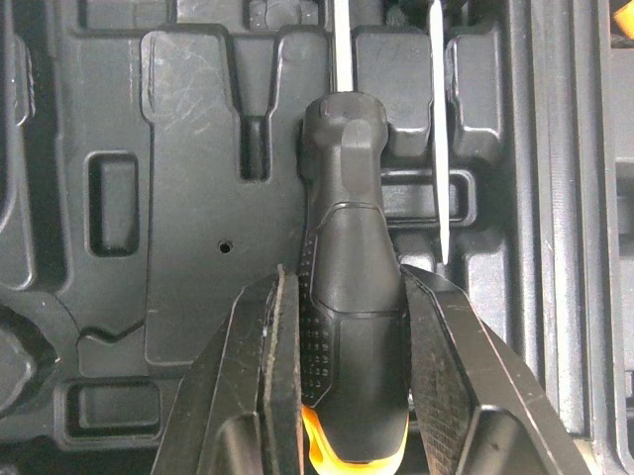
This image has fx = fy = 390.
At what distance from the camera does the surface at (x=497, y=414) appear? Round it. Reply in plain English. The depth of the surface at (x=497, y=414) is 5 cm.
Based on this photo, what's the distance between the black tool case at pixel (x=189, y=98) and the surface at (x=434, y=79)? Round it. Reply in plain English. The distance separating the black tool case at pixel (x=189, y=98) and the surface at (x=434, y=79) is roughly 7 cm.
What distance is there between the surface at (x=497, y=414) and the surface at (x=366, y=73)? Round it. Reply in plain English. The Euclidean distance from the surface at (x=497, y=414) to the surface at (x=366, y=73) measures 9 cm.
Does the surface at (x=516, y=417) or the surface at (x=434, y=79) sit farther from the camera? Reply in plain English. Between the surface at (x=434, y=79) and the surface at (x=516, y=417), the one that lies farther from the camera is the surface at (x=434, y=79).
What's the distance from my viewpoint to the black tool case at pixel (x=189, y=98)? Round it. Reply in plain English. The black tool case at pixel (x=189, y=98) appears at a camera distance of 10 cm.
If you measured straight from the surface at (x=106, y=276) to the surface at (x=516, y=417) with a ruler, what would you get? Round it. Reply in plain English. In the real scene, the surface at (x=106, y=276) and the surface at (x=516, y=417) are separated by 11 cm, point to point.
